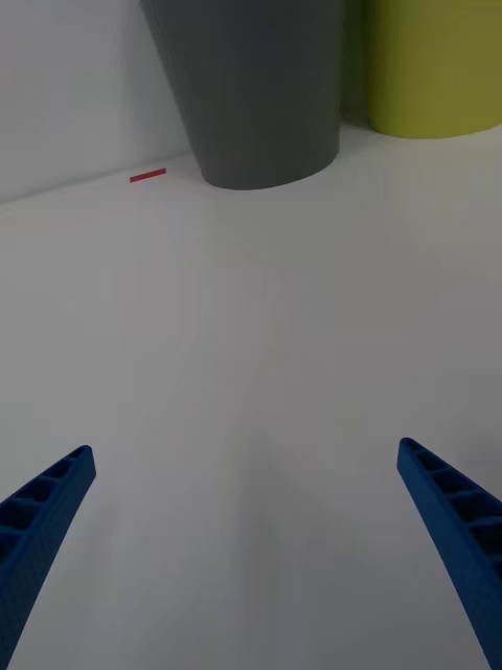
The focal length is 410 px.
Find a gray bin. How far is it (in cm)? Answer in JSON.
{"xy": [252, 93], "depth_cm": 35.0}
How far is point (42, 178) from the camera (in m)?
0.52
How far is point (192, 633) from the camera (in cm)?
14.8
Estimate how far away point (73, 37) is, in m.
0.44
